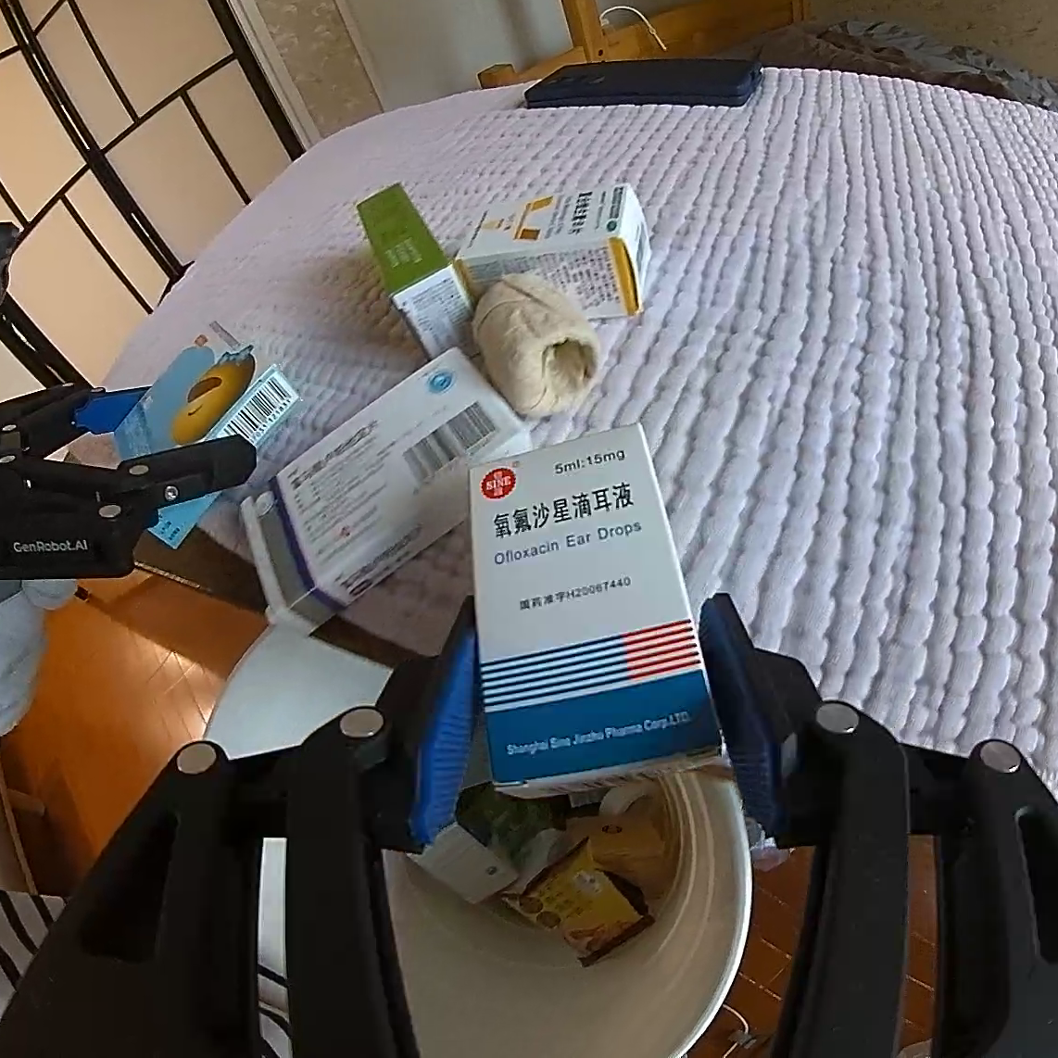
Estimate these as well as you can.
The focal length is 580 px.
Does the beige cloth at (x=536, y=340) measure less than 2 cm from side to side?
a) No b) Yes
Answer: a) No
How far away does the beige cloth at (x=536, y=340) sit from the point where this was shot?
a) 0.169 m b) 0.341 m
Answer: a) 0.169 m
